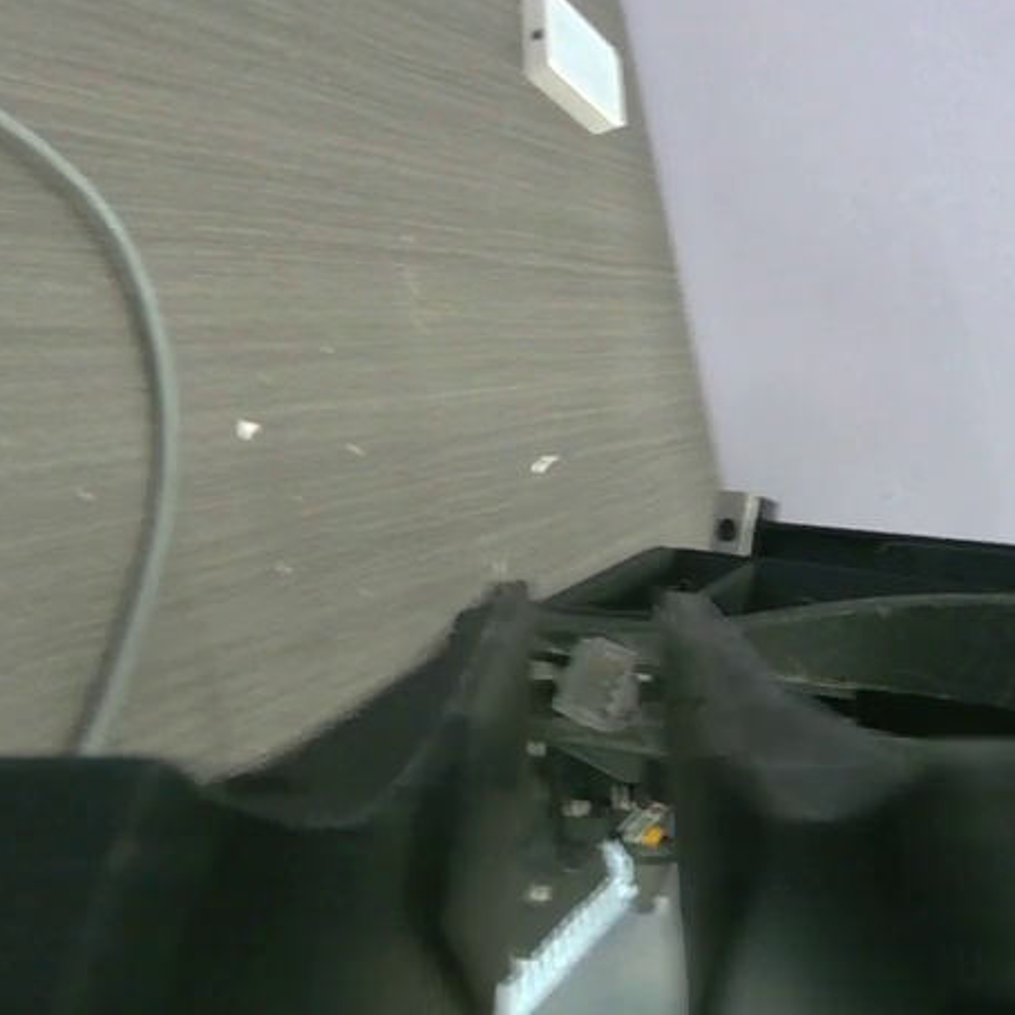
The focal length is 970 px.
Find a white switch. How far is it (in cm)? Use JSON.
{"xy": [575, 74], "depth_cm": 71.4}
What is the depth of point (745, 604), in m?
0.22
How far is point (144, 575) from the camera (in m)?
0.37
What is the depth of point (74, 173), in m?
0.37
